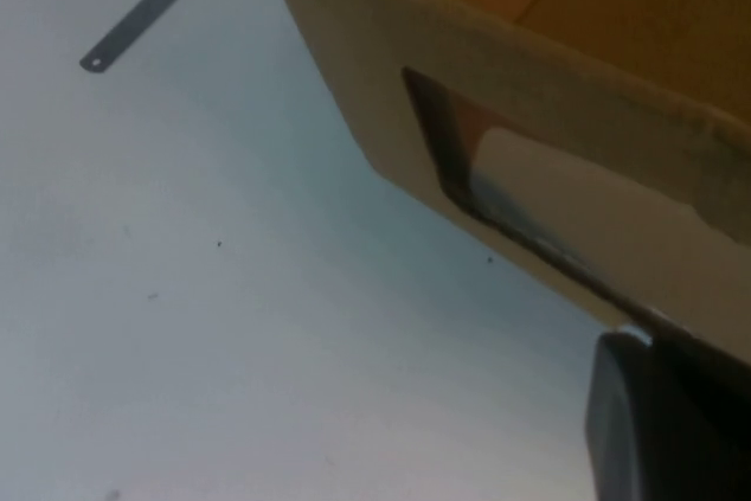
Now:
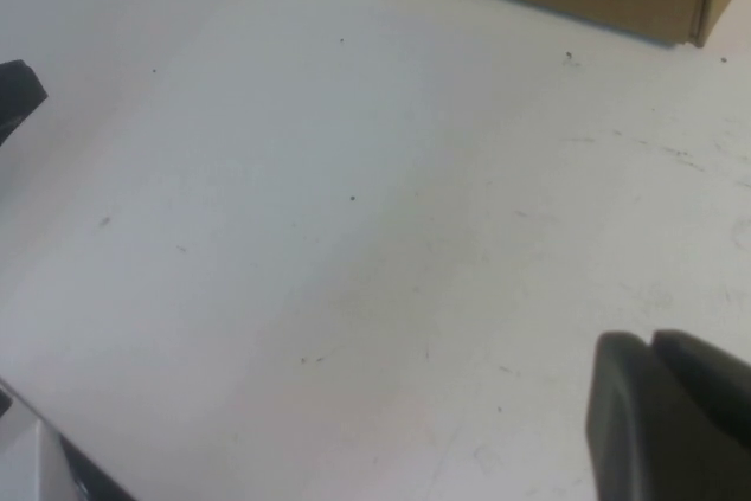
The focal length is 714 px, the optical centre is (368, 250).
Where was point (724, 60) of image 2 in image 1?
out of view
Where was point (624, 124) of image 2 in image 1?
out of view
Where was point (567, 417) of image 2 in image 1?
out of view
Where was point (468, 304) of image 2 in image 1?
out of view
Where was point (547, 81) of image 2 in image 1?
out of view
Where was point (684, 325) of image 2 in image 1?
out of view
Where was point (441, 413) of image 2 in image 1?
out of view
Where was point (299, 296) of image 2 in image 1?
out of view
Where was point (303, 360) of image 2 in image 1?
out of view
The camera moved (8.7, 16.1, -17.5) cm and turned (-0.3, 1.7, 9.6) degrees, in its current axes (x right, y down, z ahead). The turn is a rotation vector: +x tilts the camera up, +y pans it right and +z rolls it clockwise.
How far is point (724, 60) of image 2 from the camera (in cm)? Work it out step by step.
In image 1: out of view, so can't triangulate
Depth by eye ≈ 51.5 cm
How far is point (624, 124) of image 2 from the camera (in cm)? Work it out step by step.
In image 1: out of view, so can't triangulate
Depth by eye ≈ 50.4 cm
